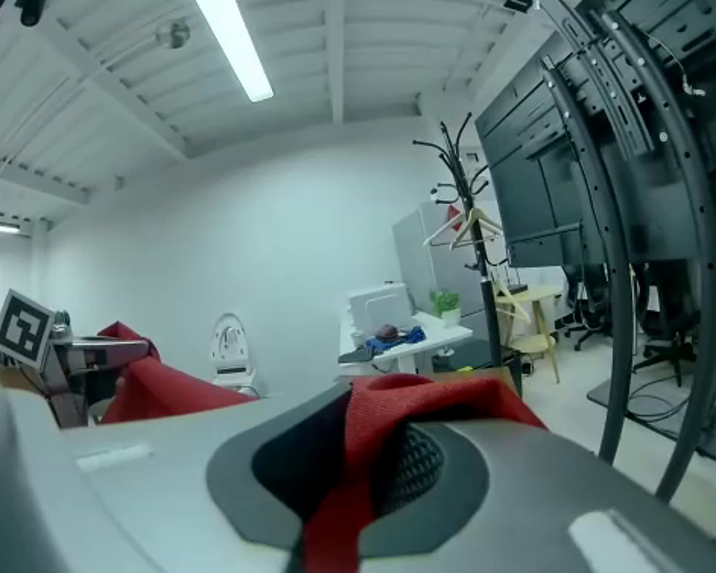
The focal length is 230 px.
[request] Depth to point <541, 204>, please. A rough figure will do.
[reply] 60 centimetres.
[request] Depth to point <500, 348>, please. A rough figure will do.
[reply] 92 centimetres.
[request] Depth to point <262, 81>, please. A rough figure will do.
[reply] 108 centimetres.
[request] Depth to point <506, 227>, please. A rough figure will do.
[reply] 81 centimetres.
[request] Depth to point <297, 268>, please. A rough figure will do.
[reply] 195 centimetres.
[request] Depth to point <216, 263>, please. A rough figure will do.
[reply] 191 centimetres.
